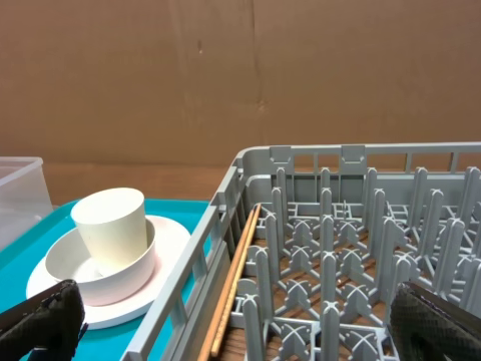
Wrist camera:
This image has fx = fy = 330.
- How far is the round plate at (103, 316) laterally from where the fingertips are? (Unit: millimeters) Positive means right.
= -129
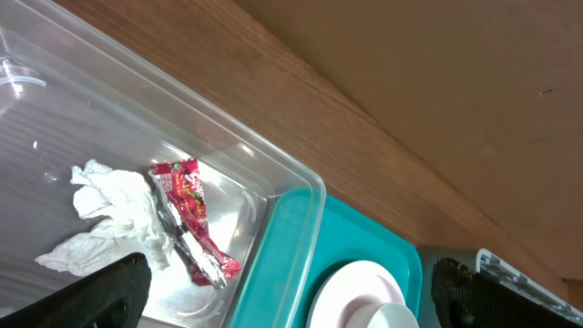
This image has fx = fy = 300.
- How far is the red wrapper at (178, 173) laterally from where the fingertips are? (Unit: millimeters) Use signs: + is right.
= -113
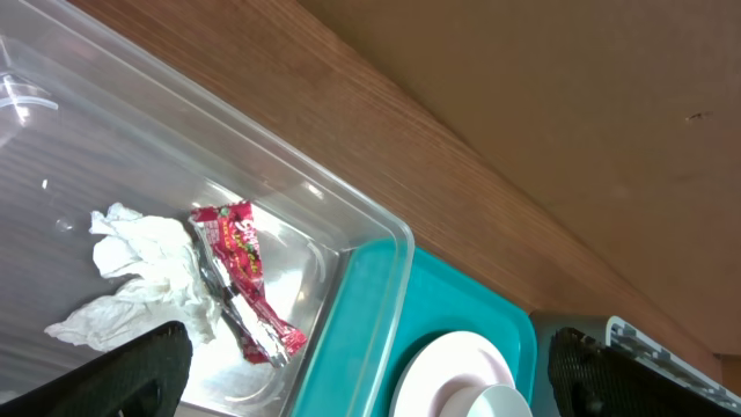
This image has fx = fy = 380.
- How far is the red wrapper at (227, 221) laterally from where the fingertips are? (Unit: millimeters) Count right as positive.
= -113
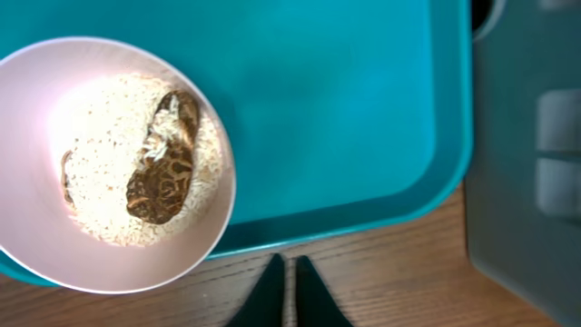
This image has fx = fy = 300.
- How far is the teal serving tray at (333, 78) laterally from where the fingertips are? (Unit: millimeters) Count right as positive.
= +26
